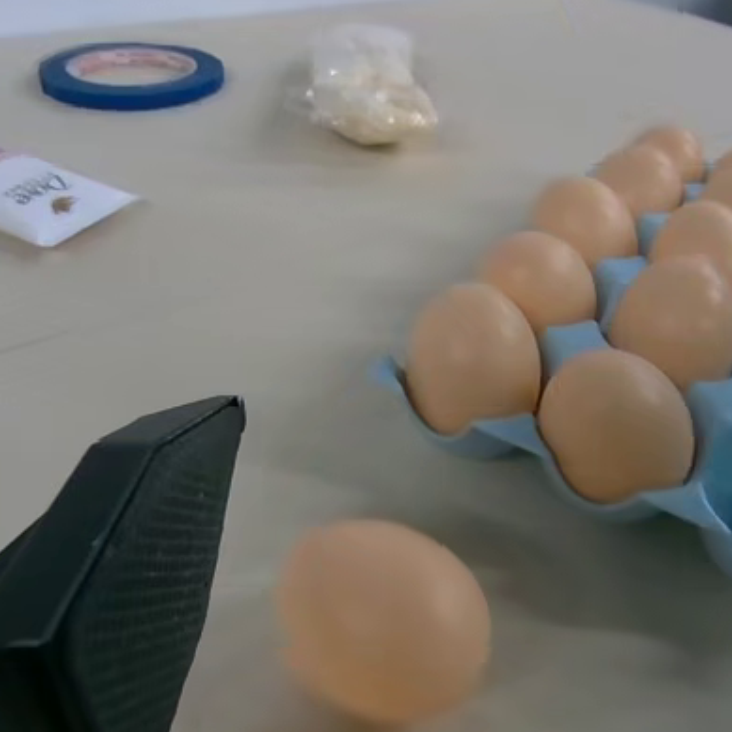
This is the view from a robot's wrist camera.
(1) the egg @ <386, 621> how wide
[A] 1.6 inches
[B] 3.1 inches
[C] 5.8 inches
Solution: [A] 1.6 inches
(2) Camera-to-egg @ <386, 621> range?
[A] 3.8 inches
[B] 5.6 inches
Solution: [B] 5.6 inches
